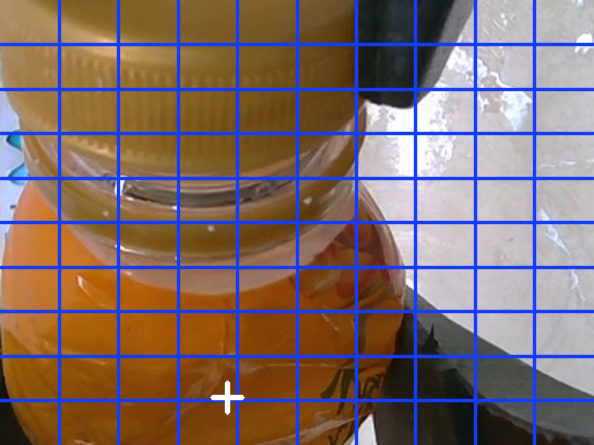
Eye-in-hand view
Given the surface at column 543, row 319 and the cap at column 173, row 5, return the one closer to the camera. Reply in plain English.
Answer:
The cap at column 173, row 5, by the look of it.
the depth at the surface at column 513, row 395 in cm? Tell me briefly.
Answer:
Maybe 7.9 centimeters.
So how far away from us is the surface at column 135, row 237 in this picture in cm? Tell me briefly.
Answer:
About 6.7 centimeters from the camera.
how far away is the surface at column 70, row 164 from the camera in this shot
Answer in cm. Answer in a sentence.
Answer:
The camera is 6.4 centimeters from the surface at column 70, row 164.
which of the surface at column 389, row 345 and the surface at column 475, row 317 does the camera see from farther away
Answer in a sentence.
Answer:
The surface at column 475, row 317 is further away.
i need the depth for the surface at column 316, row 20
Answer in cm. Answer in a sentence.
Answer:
The surface at column 316, row 20 sits about 5.5 centimeters away.
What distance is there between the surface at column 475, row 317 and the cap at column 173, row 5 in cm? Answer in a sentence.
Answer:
That's roughly 34.1 centimeters.
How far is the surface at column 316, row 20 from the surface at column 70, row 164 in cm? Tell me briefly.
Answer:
Approximately 2.9 centimeters.
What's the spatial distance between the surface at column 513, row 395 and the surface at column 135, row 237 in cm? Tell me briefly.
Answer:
About 4.9 centimeters, straight-line.
